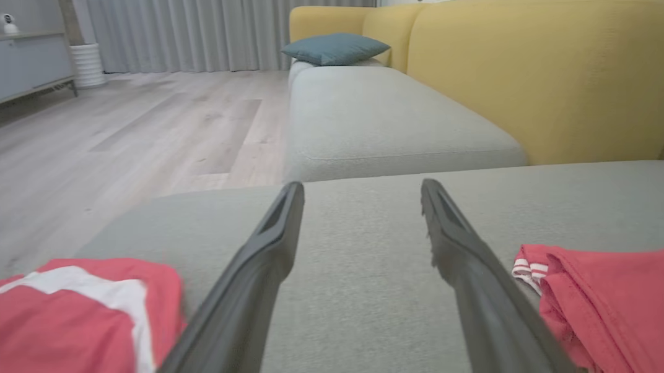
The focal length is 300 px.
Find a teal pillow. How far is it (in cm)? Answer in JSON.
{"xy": [335, 48], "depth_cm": 164.1}
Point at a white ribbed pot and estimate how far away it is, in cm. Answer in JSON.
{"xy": [87, 65], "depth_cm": 251.1}
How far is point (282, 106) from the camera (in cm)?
217.6
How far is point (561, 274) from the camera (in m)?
0.234
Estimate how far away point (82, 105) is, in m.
2.089
